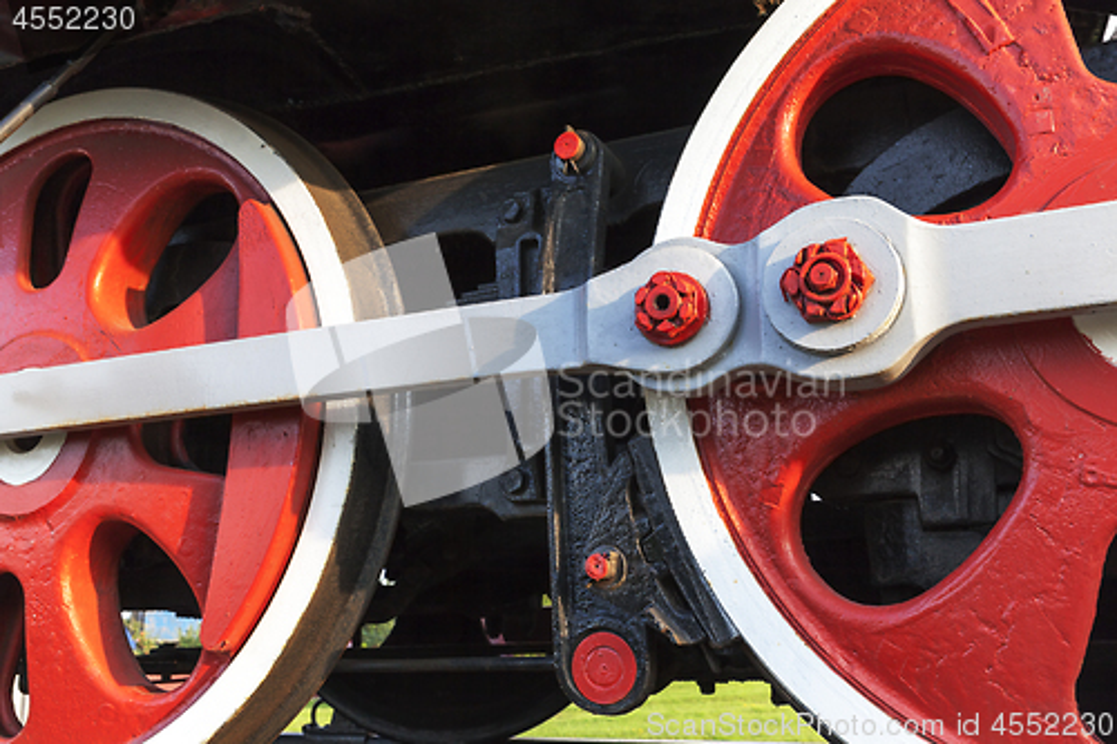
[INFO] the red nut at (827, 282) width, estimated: 0.12 meters
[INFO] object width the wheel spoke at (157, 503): 0.13 meters
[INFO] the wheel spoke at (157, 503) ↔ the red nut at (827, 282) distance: 1.19 meters
